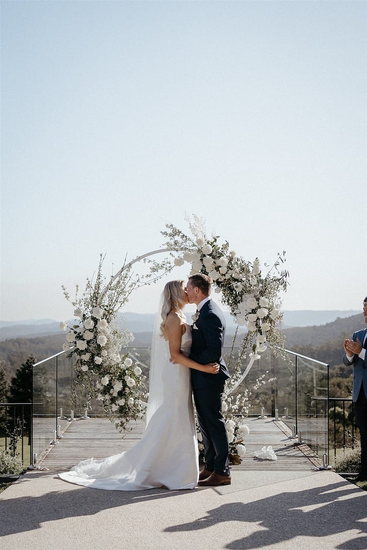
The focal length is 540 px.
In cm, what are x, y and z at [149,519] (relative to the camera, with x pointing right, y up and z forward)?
(-28, -205, 457)

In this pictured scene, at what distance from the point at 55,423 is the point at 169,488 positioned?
2.83m

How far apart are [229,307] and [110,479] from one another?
2.44m

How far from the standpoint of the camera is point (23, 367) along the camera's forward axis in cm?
1844

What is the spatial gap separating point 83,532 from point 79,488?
1.27 m

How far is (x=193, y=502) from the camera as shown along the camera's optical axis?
16.4 feet

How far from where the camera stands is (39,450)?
673 centimetres

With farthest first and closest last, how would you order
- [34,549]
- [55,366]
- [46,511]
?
1. [55,366]
2. [46,511]
3. [34,549]

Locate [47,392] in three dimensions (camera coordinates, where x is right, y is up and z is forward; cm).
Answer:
(-179, -156, 718)

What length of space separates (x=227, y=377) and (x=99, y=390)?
159 cm

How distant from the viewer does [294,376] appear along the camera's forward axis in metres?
8.34

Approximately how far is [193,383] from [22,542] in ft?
7.41

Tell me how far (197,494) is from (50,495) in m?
1.42

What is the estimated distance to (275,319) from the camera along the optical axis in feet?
21.4

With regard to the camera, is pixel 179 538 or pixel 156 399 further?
pixel 156 399

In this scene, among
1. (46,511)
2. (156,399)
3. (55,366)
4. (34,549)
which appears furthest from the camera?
(55,366)

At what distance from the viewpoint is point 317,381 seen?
6969 millimetres

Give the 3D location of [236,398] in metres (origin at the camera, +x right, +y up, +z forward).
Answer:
(0.69, -1.63, 7.16)

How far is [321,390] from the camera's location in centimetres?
675

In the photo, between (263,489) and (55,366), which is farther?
(55,366)

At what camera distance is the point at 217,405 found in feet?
18.5

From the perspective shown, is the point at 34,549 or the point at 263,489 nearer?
the point at 34,549

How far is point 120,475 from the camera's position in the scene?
18.9 ft
